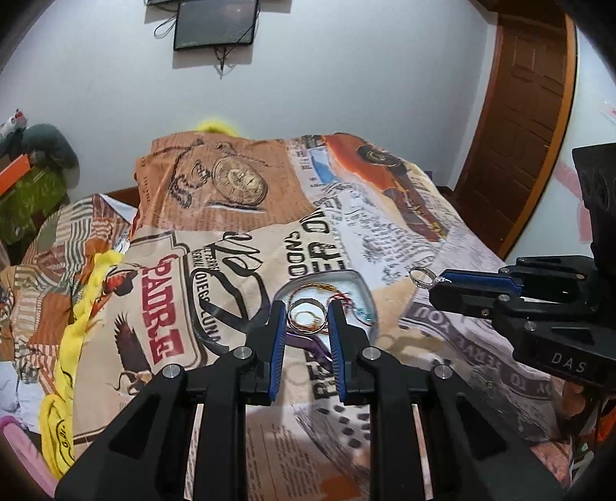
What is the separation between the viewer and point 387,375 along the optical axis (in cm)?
6.6

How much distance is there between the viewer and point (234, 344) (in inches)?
8.00

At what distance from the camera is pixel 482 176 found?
5.094 ft

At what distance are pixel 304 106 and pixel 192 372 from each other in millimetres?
1408

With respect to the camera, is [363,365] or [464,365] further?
[464,365]

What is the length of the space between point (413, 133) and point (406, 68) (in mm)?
513

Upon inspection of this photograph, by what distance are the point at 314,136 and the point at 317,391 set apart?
73.8cm

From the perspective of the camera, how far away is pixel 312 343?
195 mm

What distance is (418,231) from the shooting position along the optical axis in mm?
384

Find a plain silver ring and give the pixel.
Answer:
[306, 316]

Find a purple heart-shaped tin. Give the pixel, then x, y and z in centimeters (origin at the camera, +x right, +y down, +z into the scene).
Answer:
(362, 287), at (5.5, 3.8, 23.5)

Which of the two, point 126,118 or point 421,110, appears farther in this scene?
point 421,110

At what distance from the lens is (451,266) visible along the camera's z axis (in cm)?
28.6

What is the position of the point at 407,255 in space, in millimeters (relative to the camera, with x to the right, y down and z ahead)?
(133, 7, 297)

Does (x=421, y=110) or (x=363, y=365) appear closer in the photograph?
(x=363, y=365)

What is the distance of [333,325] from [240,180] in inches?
17.80

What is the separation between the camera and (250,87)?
100.9 centimetres

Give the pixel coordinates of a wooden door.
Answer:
[528,115]

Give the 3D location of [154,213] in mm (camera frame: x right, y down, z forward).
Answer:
(-279, -67, 362)

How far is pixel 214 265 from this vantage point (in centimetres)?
26.5
